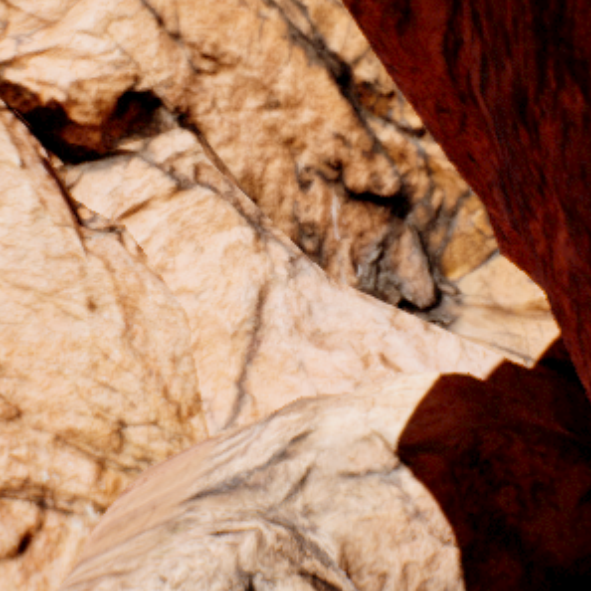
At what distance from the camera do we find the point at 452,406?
32.0ft

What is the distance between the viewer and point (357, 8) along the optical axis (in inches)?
157

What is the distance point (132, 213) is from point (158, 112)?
349 centimetres

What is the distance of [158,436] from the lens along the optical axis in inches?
538

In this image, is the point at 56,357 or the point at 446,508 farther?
the point at 56,357

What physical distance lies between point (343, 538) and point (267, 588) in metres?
1.36

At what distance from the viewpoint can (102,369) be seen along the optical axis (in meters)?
13.8

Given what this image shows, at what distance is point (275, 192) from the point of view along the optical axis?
21008mm

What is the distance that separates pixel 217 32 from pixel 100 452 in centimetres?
1410

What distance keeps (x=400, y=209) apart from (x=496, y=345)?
19.3 ft

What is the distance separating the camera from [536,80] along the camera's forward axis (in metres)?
2.72

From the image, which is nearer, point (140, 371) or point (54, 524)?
point (54, 524)

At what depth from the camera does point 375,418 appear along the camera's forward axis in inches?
384

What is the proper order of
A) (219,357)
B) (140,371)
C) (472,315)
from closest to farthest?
(140,371)
(219,357)
(472,315)

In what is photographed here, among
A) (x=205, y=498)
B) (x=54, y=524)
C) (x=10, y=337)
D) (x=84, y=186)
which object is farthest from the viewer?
(x=84, y=186)

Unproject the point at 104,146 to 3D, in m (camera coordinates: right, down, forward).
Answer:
(-5.90, -4.66, 19.04)

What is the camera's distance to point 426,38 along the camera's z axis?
147 inches

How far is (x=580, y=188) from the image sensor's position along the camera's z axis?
2.72 metres

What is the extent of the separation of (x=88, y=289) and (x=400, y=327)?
24.4 feet

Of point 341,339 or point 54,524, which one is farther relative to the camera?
point 341,339

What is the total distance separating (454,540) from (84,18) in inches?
689

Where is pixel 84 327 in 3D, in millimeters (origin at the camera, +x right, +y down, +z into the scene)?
(-4568, 580, 14029)

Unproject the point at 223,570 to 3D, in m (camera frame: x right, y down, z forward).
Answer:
(-0.83, 3.06, 7.98)
